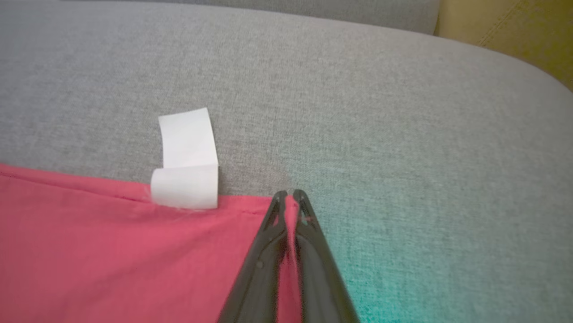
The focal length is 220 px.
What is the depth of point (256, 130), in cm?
12.0
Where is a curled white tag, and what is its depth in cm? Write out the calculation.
Pixel: (188, 170)
Edge pixels: (162, 158), (217, 158)
Span in pixels = 217 − 162 = 55 px
Physical span ≈ 2.7 cm
Distance = focal length × physical span ÷ span in pixels = 220 × 2.7 ÷ 55 = 10.8 cm
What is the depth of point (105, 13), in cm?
15.9
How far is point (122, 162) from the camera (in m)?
0.106
